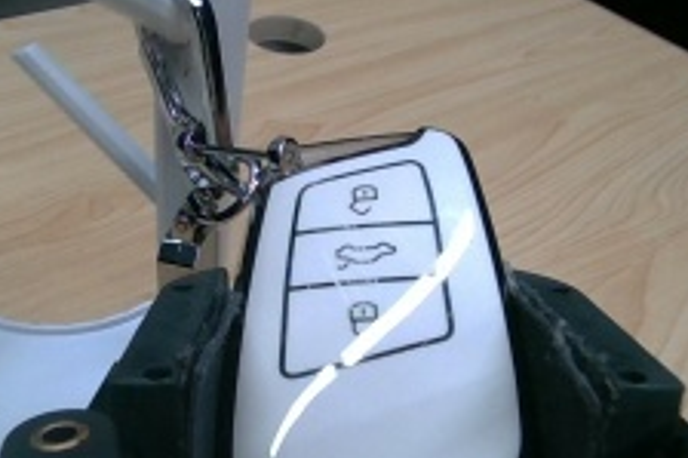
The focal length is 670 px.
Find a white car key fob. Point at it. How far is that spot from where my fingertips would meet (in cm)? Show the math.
Where the fingertips would meet: at (355, 330), depth ≈ 11.4 cm
White car key fob: at (373, 431), depth ≈ 8.4 cm
Ahead = object depth − fingertip depth = 8.4 − 11.4 = -3.0 cm
Right of the fingertips ≈ 0.0 cm
Down from the fingertips ≈ 1.1 cm
Straight-line distance = √(ahead² + right² + down²) = √((-3.0)² + 0.0² + 1.1²) = 3.2 cm
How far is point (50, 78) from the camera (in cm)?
16.2
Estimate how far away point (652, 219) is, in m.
0.33
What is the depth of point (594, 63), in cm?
43.5
